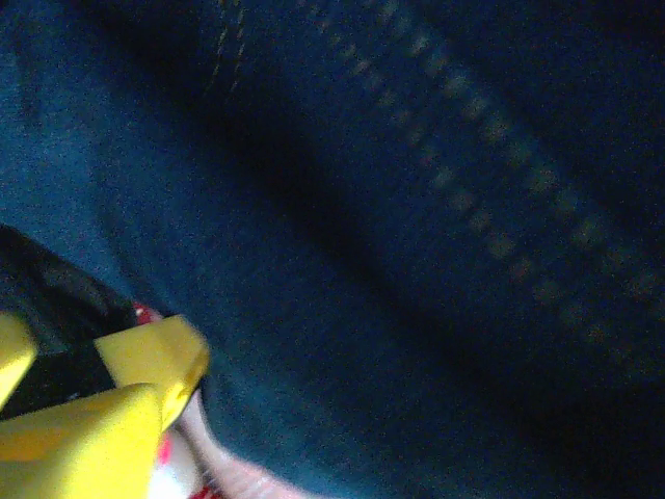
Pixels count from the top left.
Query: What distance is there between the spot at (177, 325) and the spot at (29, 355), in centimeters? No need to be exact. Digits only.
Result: 10
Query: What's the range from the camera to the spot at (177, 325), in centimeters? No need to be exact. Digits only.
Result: 20
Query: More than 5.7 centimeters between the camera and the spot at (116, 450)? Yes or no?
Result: yes
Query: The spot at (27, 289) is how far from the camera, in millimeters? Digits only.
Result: 253
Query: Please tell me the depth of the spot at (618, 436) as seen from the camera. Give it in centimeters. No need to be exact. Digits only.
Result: 7
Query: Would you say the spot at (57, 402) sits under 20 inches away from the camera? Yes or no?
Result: yes
